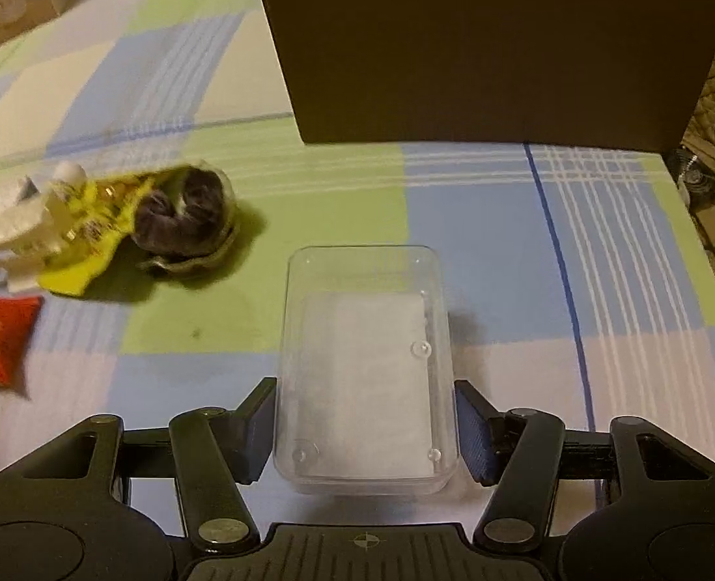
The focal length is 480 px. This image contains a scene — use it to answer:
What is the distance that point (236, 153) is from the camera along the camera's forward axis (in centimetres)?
29.8

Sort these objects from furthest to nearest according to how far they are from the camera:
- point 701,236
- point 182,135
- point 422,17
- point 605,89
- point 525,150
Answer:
1. point 701,236
2. point 182,135
3. point 525,150
4. point 605,89
5. point 422,17

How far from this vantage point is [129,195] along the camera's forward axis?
0.270 m

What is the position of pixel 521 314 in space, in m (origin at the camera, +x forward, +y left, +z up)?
(0.215, -0.075, -0.011)

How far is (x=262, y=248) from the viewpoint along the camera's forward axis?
25.4 cm

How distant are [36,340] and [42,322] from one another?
0.012 meters

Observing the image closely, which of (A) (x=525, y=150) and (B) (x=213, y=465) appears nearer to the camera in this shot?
(B) (x=213, y=465)

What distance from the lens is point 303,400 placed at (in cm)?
13.6

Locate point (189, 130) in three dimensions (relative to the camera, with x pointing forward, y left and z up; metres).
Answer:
(0.318, 0.119, 0.112)

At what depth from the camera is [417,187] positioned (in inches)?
10.37

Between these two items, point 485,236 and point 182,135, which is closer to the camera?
point 485,236

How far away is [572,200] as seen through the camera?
0.247 meters

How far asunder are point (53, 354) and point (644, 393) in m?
0.299

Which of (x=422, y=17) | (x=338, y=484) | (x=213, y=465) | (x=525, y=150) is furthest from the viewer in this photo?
(x=525, y=150)

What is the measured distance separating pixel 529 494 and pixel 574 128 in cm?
24.9

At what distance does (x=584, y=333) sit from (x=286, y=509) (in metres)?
0.150

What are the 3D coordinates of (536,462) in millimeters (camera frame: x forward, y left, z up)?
(76, -30, -29)

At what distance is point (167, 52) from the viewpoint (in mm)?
386

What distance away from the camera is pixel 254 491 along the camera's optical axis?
0.183m

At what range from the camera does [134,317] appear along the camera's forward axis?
23.9 cm

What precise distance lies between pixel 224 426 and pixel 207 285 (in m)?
0.155

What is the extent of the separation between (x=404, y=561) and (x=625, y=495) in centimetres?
3.5
